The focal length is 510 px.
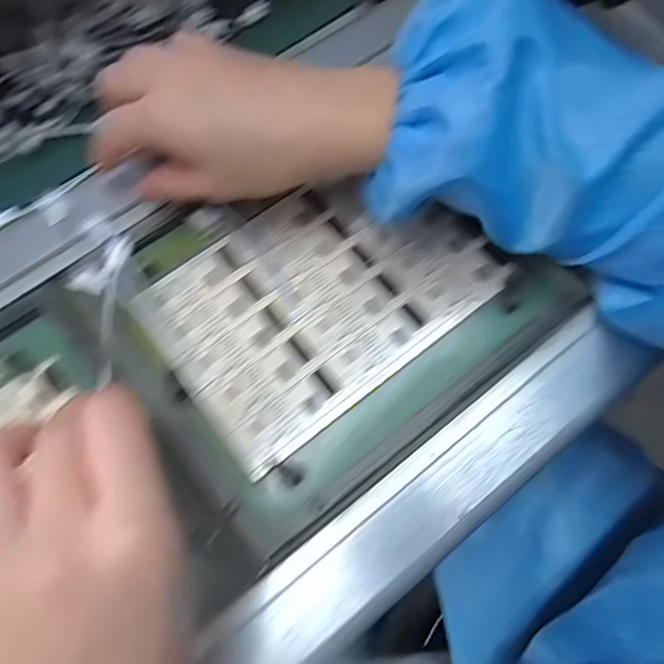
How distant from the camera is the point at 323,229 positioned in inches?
12.47

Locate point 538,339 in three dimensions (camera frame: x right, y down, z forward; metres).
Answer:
(0.119, 0.004, 0.292)

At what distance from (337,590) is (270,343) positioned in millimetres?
134

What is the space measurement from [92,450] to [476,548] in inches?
14.60

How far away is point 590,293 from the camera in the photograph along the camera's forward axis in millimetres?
293

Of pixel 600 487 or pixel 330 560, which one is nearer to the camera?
pixel 330 560

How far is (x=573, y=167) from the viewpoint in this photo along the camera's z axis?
22.6 centimetres

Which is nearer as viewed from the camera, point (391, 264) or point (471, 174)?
point (471, 174)

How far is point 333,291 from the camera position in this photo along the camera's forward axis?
305 millimetres

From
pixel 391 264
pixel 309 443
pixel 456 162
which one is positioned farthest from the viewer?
pixel 391 264

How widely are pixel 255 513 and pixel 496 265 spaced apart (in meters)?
0.20

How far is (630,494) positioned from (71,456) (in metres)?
0.46

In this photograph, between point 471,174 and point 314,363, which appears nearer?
point 471,174

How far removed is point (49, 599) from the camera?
145 millimetres

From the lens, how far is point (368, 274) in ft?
1.01

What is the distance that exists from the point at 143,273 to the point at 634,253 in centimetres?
26.9

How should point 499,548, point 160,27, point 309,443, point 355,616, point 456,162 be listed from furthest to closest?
point 499,548
point 160,27
point 309,443
point 355,616
point 456,162

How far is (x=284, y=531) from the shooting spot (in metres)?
0.26

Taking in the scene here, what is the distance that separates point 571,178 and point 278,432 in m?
0.19

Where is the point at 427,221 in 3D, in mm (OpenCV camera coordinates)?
(60, -69, 318)

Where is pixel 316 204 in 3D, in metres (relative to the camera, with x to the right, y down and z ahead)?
(-0.010, -0.081, 0.320)

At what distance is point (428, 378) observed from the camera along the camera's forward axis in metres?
0.28

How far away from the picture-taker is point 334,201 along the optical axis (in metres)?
0.33
